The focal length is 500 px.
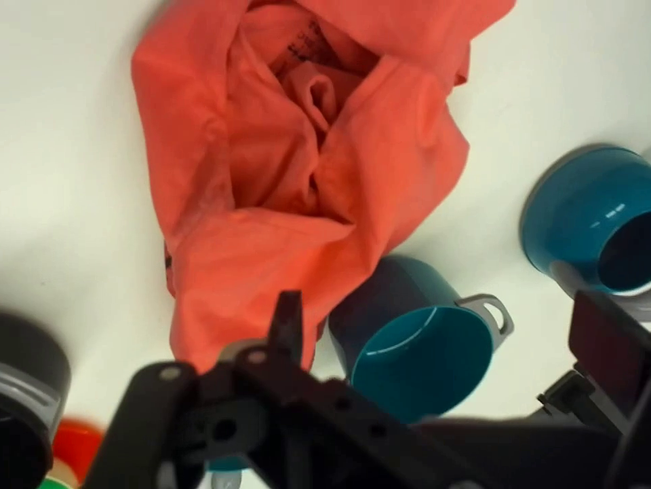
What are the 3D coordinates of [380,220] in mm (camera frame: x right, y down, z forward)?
(32, -14, 293)

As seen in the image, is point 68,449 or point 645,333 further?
point 68,449

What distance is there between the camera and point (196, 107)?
287mm

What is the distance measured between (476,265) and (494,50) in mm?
182

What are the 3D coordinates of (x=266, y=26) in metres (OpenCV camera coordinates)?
(-0.034, -0.127, 0.291)

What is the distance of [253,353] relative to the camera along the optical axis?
0.381 feet

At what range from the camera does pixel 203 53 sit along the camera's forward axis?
0.278 meters

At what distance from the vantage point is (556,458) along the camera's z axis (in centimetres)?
8.6

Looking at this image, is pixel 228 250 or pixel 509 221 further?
pixel 509 221

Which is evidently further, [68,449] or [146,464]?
[68,449]

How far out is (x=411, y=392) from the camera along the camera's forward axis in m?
0.424

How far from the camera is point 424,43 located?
10.53 inches

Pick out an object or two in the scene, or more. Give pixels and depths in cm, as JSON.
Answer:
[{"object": "cloth", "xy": [403, 143], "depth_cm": 27.7}]

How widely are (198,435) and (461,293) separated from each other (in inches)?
14.80

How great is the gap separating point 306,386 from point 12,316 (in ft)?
1.095

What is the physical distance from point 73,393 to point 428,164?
0.326m

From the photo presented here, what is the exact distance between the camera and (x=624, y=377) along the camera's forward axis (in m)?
0.128

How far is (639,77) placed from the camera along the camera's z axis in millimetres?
392
